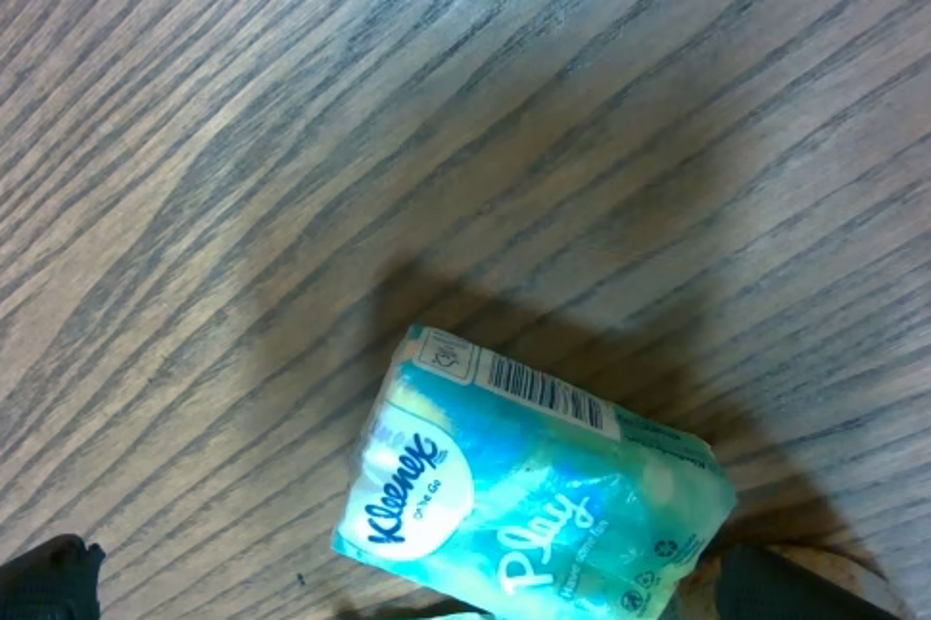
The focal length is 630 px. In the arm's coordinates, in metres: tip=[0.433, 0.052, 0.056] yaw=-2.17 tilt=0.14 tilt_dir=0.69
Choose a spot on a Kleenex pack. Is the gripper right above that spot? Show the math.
Kleenex pack: at (525, 509)
Where the gripper would land: (445, 451)
Gap right in the image ≈ 0.016 m
Gap up in the image ≈ -0.012 m
Image right, in the arm's axes = (cos(yaw), sin(yaw)) = (cos(-2.17), sin(-2.17)) = (-0.564, -0.826)
Image up, in the arm's axes = (-sin(yaw), cos(yaw)) = (0.826, -0.564)
Move = gap right × image right + gap up × image up = 0.016 × (-0.564, -0.826) + (-0.012) × (0.826, -0.564) = (-0.019, -0.006) m
Goal = tip + move = (0.433, 0.052) + (-0.019, -0.006) = (0.414, 0.046) m
Length of the move = √((-0.019)² + (-0.006)²) = 0.01992 m
Lined up (within 0.02 m)? 0.01992 < 0.02, so yes
